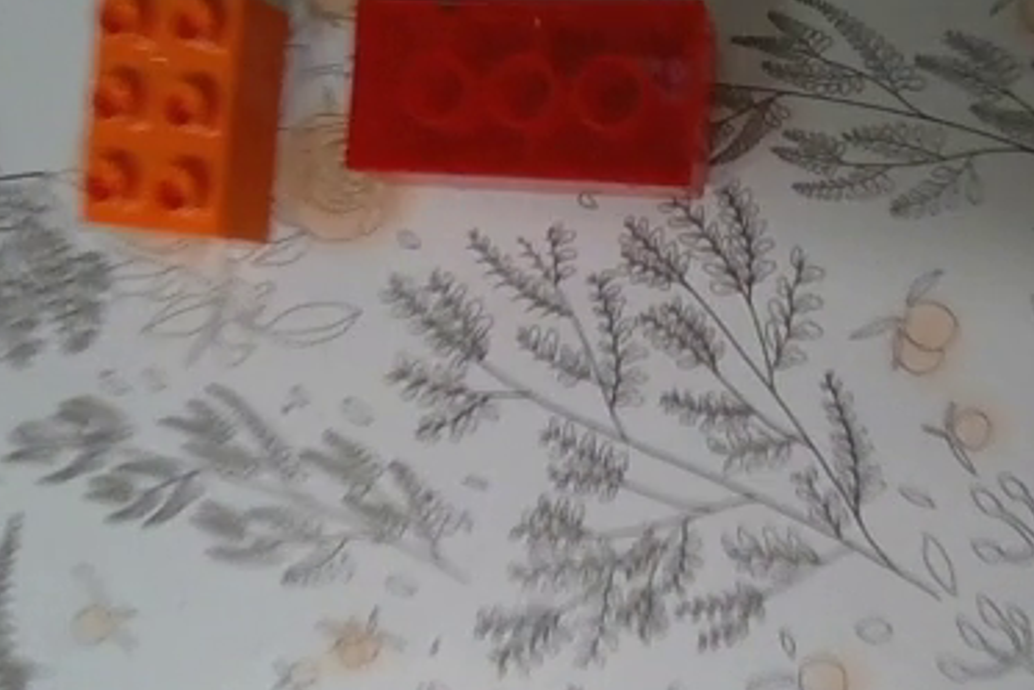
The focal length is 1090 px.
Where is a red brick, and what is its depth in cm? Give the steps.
Pixel: (533, 87)
Endpoints: (352, 85), (712, 95)
Size in pixels = √((712 - 352)² + (95 - 85)²) = 360 px
Actual size ≈ 6.5 cm
Distance = focal length × actual size / size in pixels = 1090 × 6.5 / 360 = 19.7 cm
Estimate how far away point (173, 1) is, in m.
0.206
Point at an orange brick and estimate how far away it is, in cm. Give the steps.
Pixel: (181, 109)
Endpoints: (90, 103), (278, 117)
Size in pixels = √((278 - 90)² + (117 - 103)²) = 189 px
Actual size ≈ 3.6 cm
Distance = focal length × actual size / size in pixels = 1090 × 3.6 / 189 = 20.8 cm
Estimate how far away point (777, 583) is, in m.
0.207
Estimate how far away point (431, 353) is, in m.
0.219
